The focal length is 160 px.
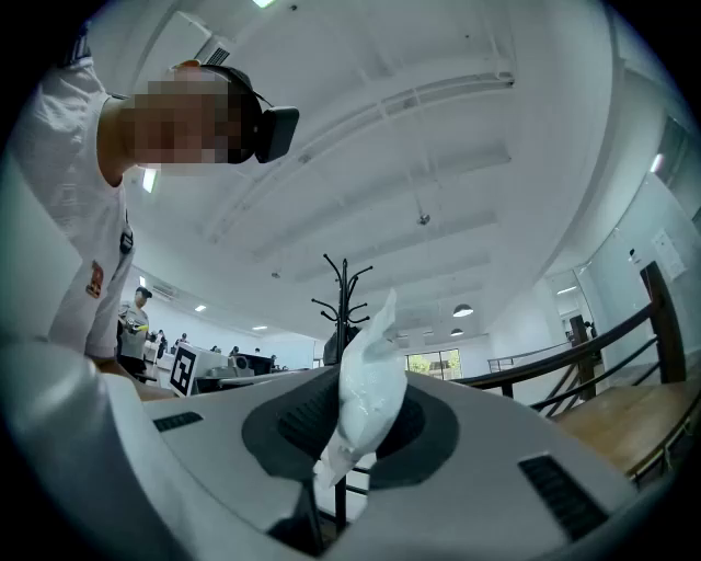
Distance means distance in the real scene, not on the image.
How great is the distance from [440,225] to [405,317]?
4913mm

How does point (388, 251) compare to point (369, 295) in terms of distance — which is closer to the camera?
point (388, 251)

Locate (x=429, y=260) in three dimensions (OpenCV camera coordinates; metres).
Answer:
(2.236, -0.680, 4.469)

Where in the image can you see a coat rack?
[343,289]

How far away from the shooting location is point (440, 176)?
2.345 m

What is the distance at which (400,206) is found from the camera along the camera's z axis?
3.110 meters

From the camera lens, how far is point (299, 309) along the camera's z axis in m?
6.818

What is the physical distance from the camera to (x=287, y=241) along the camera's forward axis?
3.787m

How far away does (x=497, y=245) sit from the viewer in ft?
11.417

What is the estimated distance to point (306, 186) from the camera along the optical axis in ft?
8.820

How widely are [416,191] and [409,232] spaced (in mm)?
1092

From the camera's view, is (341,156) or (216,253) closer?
(341,156)

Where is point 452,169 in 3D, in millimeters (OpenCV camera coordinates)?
(1719, -1954, 2233)

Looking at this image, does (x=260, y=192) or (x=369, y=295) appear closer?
(x=260, y=192)

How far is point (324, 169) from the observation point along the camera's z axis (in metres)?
2.419

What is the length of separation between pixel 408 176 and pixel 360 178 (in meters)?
0.820

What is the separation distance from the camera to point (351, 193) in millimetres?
2863

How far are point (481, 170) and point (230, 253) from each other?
6066mm
